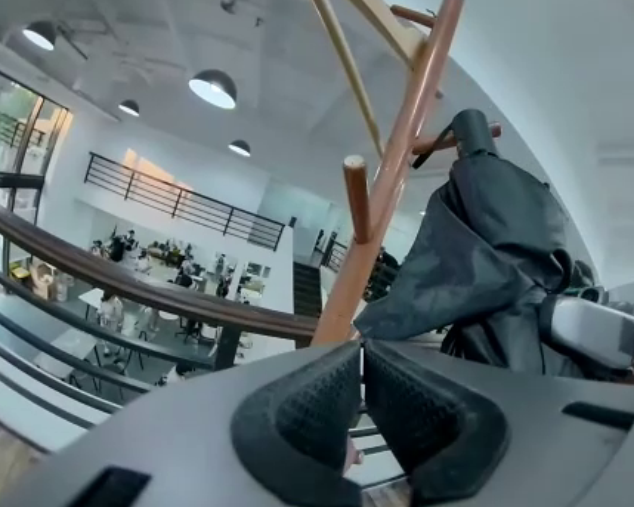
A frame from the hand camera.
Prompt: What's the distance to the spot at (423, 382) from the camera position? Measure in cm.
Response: 6.6 centimeters.

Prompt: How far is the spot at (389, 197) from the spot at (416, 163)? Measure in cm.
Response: 5.8 centimeters.

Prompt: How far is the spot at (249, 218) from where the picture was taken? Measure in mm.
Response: 6251 millimeters.

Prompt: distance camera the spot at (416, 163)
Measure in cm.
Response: 21.7 centimeters.

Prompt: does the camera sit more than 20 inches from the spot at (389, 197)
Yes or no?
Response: No.

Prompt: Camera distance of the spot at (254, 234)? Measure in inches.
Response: 250.5 inches.

